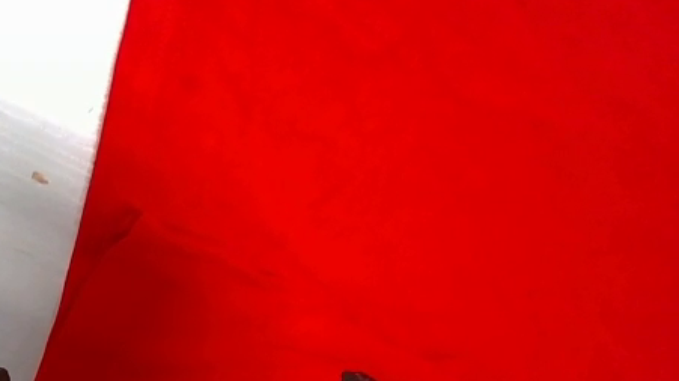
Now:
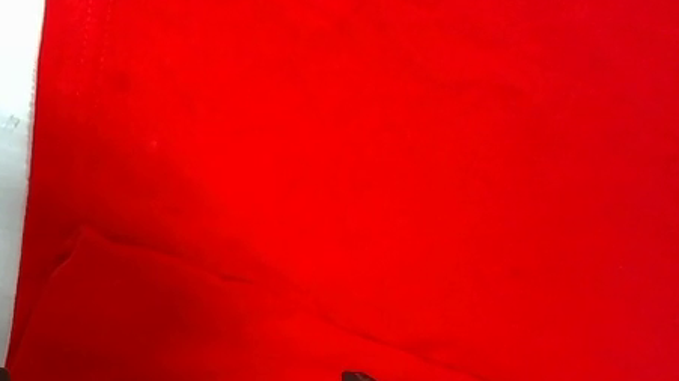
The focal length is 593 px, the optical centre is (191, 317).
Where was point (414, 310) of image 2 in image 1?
[430, 321]
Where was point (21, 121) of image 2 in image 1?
[95, 110]
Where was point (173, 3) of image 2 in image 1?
[243, 17]
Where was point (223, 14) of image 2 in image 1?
[286, 31]
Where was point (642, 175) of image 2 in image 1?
[649, 214]
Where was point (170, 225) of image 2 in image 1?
[217, 218]
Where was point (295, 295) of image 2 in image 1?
[323, 296]
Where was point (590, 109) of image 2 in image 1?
[607, 149]
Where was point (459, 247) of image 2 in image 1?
[477, 265]
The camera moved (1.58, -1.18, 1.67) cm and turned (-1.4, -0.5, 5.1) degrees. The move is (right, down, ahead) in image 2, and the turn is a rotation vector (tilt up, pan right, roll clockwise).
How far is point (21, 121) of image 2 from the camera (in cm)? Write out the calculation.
Same point in image 1: (95, 110)
Lens distortion: small
Without the rotation = (95, 110) rotated by (1.4, 0.5, -5.1) degrees = (81, 103)
Shift in x = 81 − 21 = 60 px
Pixels from centre = 81 − 191 = -110 px
Depth = (focal length × move right − pixels from centre × move ahead) / shift = (593 × 1.58 − (-110) × 1.67) / 60 = (936.94 − (-183.7)) / 60 = 1120.64 / 60 = 18.7 cm
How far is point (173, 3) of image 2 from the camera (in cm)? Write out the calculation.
Same point in image 1: (243, 17)
Lens distortion: small
Without the rotation = (243, 17) rotated by (1.4, 0.5, -5.1) degrees = (221, -5)
Shift in x = 221 − 173 = 48 px
Pixels from centre = 221 − 191 = 30 px
Depth = (focal length × move right − pixels from centre × move ahead) / shift = (593 × 1.58 − 30 × 1.67) / 48 = (936.94 − 50.1) / 48 = 886.84 / 48 = 18.5 cm
